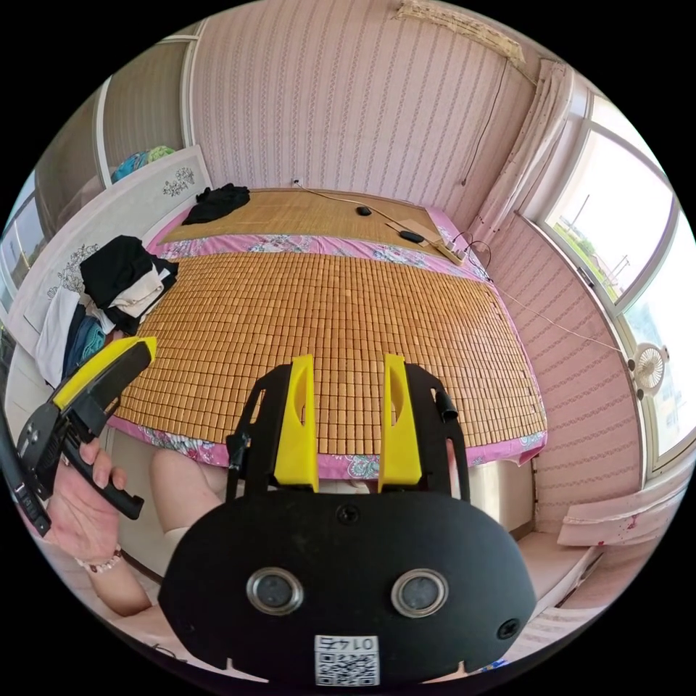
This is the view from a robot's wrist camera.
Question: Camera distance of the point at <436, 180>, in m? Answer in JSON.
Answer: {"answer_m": 1.285}

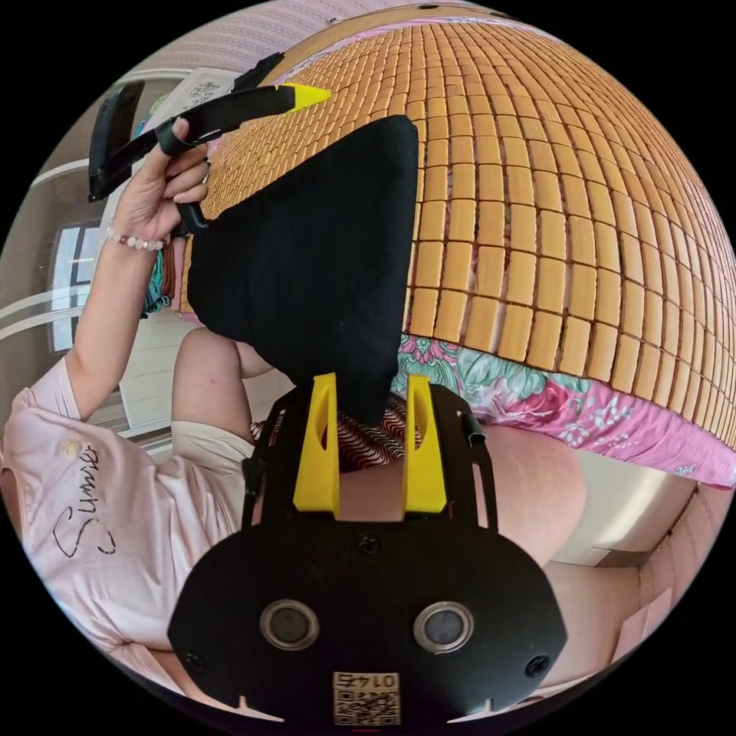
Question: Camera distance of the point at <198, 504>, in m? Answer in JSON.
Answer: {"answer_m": 0.214}

